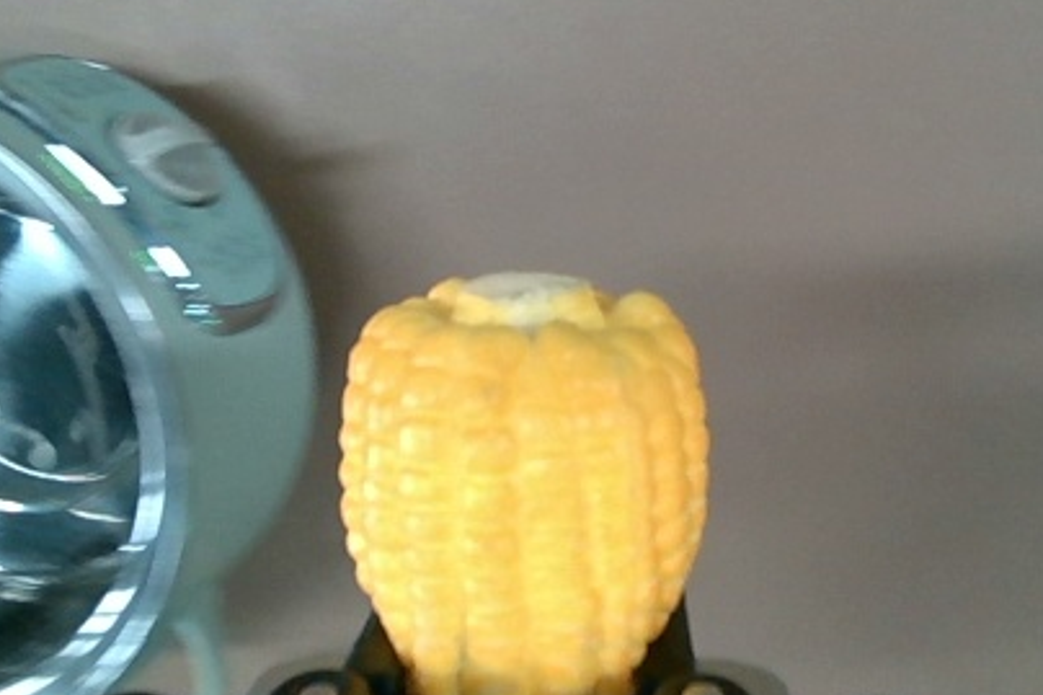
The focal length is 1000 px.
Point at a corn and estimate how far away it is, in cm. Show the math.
Location: (525, 409)
Endpoints: (357, 573), (688, 573)
Apparent size = 688 - 357 = 331 px
Physical size ≈ 4.3 cm
Depth = focal length * physical size / apparent size = 1000 * 4.3 / 331 = 13.0 cm
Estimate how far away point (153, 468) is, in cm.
31.0
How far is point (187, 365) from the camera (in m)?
0.315
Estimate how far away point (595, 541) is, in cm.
12.1
